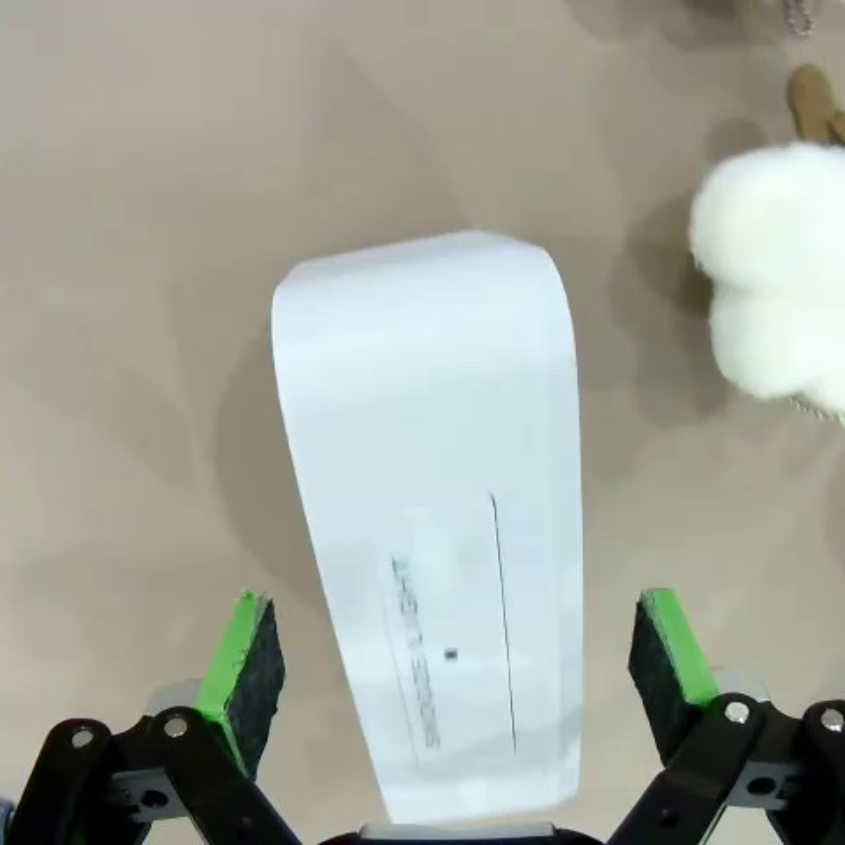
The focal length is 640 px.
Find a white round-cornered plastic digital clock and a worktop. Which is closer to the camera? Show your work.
White round-cornered plastic digital clock: pixel (430, 511), depth ≈ 10.1 cm
Worktop: pixel (80, 352), depth ≈ 15.5 cm
Depths: 10.1 < 15.5
Closer: white round-cornered plastic digital clock
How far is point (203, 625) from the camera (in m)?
0.19
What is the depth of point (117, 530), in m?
0.17
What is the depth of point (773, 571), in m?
0.21
